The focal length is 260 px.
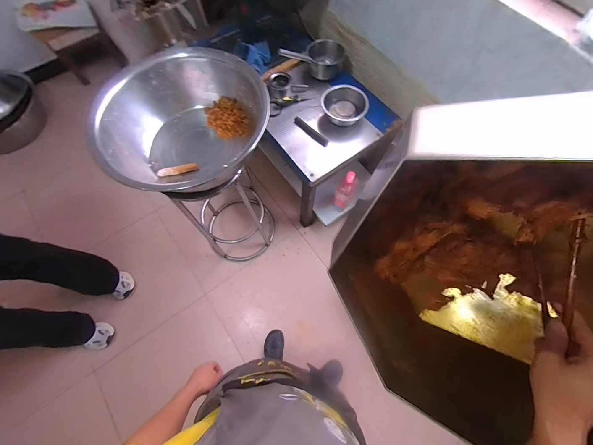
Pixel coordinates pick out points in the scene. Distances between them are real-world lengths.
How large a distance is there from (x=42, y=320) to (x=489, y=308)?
1.531 m

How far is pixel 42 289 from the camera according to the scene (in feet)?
3.778

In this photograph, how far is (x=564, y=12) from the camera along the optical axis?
681 millimetres

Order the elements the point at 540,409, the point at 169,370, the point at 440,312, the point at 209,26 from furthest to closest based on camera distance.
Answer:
1. the point at 209,26
2. the point at 169,370
3. the point at 440,312
4. the point at 540,409

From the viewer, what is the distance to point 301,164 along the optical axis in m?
1.012

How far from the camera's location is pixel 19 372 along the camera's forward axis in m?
1.119

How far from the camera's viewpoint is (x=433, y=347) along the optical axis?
1.980ft

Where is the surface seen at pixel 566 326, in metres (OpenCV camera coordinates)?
(0.321, 0.123, 0.303)

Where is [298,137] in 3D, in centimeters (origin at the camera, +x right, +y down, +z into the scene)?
(0.8, -35.5, 107.0)

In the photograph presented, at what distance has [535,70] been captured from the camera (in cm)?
69.2

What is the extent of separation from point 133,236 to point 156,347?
620 millimetres

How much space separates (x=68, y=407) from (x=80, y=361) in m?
0.243

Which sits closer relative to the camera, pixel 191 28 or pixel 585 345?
pixel 585 345

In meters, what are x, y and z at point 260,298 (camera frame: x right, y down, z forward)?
(-0.189, 0.399, 1.344)

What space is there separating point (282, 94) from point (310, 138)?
260 millimetres

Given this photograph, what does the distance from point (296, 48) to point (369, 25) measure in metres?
0.453

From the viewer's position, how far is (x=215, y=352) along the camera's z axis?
56.96 inches

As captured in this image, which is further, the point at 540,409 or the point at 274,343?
the point at 274,343

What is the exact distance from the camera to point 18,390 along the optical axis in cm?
114.6

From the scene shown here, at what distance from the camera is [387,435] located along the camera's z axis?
1135mm

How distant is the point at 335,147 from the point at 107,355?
1.481 meters

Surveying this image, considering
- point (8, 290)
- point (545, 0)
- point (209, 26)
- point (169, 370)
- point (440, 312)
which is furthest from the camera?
point (209, 26)

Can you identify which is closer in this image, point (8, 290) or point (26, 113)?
point (8, 290)
